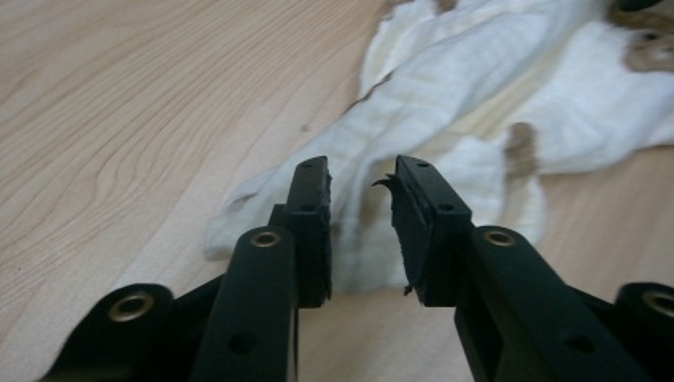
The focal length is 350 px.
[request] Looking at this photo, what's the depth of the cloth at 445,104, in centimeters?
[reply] 14.5 cm.
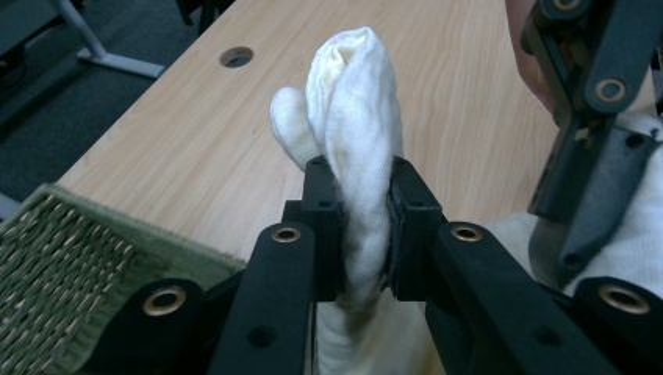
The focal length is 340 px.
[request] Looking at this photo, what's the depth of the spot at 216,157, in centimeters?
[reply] 38.5 cm.
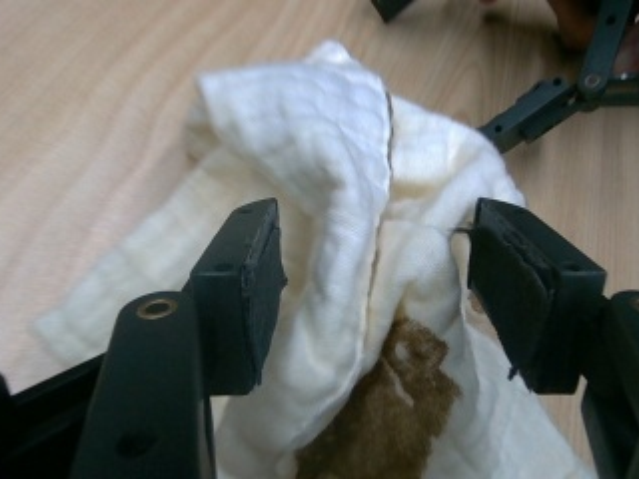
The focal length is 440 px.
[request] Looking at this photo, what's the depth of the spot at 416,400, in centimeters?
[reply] 9.1 cm.
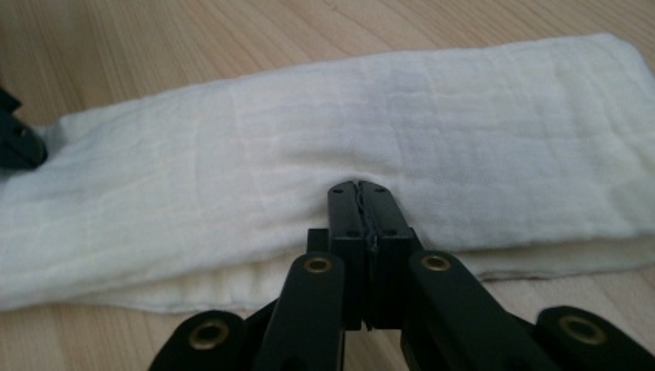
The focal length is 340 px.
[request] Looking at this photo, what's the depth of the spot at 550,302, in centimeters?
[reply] 9.9 cm.
